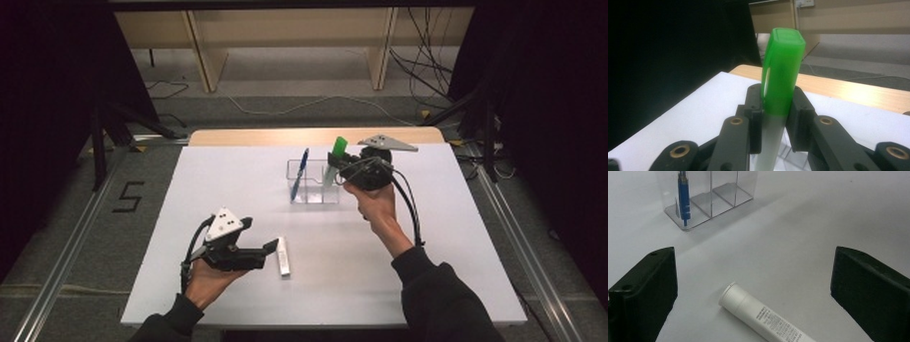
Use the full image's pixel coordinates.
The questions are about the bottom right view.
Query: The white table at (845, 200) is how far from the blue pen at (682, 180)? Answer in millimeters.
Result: 269 millimeters.
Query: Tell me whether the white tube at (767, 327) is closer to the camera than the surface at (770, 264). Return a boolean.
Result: True
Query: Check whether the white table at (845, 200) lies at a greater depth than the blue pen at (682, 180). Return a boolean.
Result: True
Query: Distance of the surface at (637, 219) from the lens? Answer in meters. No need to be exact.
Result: 0.26 meters.
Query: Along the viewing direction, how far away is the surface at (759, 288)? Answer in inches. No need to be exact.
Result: 9 inches.
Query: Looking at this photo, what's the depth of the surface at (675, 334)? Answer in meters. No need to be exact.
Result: 0.18 meters.
